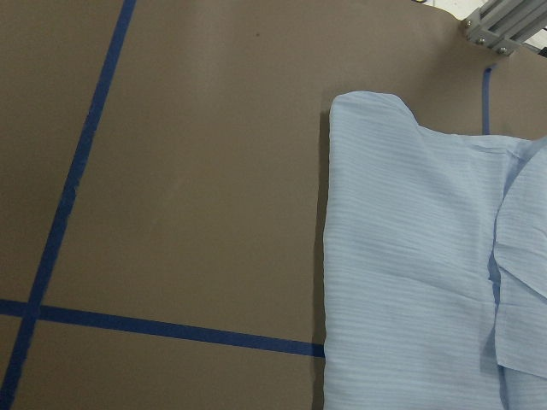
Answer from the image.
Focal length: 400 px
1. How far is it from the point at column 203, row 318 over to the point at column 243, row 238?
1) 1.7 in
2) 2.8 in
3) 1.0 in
2
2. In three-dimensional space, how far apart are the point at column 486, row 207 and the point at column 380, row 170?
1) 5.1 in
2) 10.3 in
1
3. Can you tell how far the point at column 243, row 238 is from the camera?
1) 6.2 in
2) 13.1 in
2
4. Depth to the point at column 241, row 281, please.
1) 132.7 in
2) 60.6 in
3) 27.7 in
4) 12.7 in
4
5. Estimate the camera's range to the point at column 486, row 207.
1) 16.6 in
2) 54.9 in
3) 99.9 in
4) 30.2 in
1
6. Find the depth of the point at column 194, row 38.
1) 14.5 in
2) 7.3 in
1
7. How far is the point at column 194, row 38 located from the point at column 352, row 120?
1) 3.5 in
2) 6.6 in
2
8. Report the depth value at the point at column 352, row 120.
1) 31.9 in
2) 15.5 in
2
